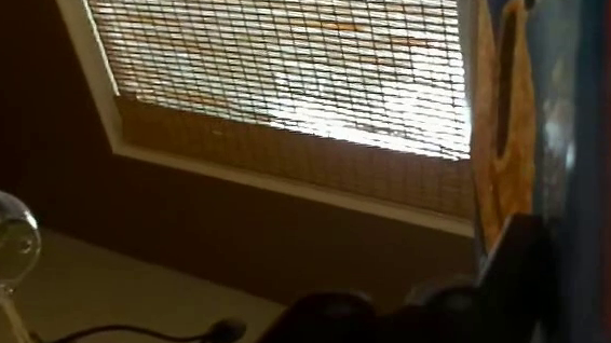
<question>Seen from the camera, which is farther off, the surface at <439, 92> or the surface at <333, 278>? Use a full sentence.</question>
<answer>Of the two, the surface at <439, 92> and the surface at <333, 278>, the farther is the surface at <333, 278>.</answer>
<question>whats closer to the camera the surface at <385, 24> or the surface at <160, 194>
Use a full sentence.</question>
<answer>Of the surface at <385, 24> and the surface at <160, 194>, the one in front from the camera's view is the surface at <385, 24>.</answer>
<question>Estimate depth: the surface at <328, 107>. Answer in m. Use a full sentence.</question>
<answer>In this image, the depth of the surface at <328, 107> is roughly 1.83 m.</answer>
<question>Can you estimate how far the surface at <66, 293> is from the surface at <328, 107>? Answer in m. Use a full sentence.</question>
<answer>The surface at <328, 107> and the surface at <66, 293> sit about 1.15 m from each other.</answer>
